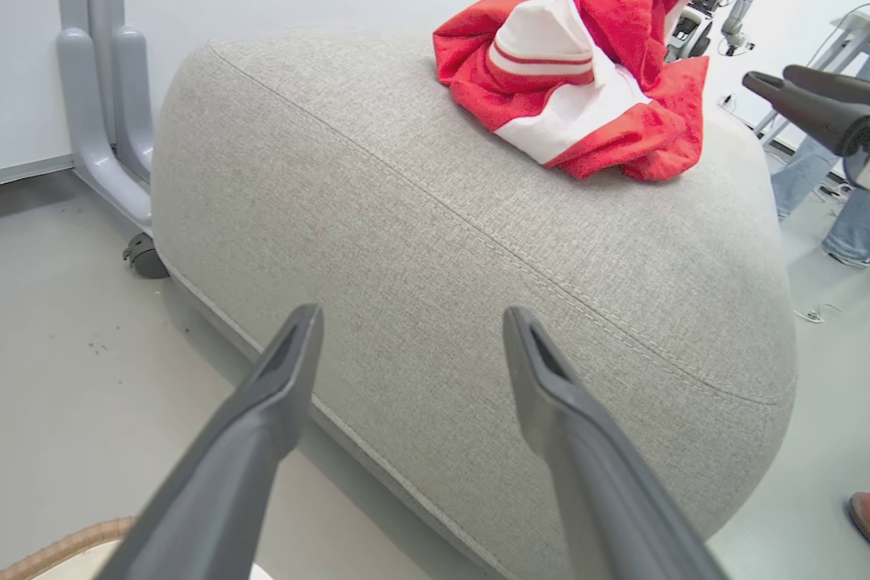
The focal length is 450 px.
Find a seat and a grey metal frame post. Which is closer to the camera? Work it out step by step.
Seat: pixel (456, 209), depth ≈ 28.9 cm
Grey metal frame post: pixel (106, 119), depth ≈ 59.8 cm
Comparison: 28.9 < 59.8
Answer: seat
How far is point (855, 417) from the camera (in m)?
0.933
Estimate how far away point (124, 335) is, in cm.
51.7
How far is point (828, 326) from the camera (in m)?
1.231
